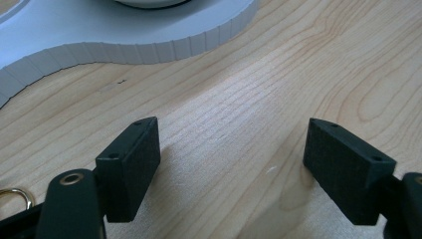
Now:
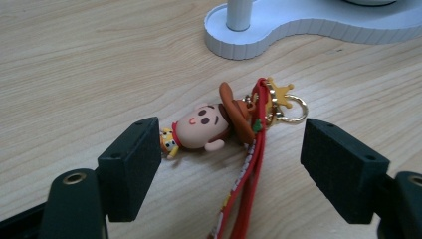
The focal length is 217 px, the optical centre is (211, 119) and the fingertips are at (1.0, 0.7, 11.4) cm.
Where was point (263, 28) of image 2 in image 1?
out of view
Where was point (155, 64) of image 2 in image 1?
out of view
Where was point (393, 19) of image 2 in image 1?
[183, 24]
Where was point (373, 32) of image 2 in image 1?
[157, 47]
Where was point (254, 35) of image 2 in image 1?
out of view
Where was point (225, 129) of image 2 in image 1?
out of view
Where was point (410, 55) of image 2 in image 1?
[218, 68]
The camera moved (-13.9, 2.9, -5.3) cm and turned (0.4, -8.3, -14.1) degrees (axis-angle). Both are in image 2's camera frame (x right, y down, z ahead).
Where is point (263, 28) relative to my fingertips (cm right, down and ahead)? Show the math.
Match in image 1: out of view, so can't triangulate
Depth ≈ 18.1 cm
Right of the camera = (x - centre x) · depth / focal length = (263 - 211) · 18.1 / 217 = 4.3 cm
Down from the camera = (y - centre y) · depth / focal length = (28 - 119) · 18.1 / 217 = -7.6 cm
Offset = (right, down, depth) - fingertips = (4.3, -7.6, 18.1) - (1.0, 0.7, 11.4) = (3.3, -8.3, 6.7) cm
Between the fingers? no
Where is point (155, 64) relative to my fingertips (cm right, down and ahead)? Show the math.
Match in image 1: out of view, so can't triangulate
Depth ≈ 18.0 cm
Right of the camera = (x - centre x) · depth / focal length = (155 - 211) · 18.0 / 217 = -4.6 cm
Down from the camera = (y - centre y) · depth / focal length = (64 - 119) · 18.0 / 217 = -4.6 cm
Offset = (right, down, depth) - fingertips = (-4.6, -4.6, 18.0) - (1.0, 0.7, 11.4) = (-5.6, -5.3, 6.6) cm
Between the fingers? no
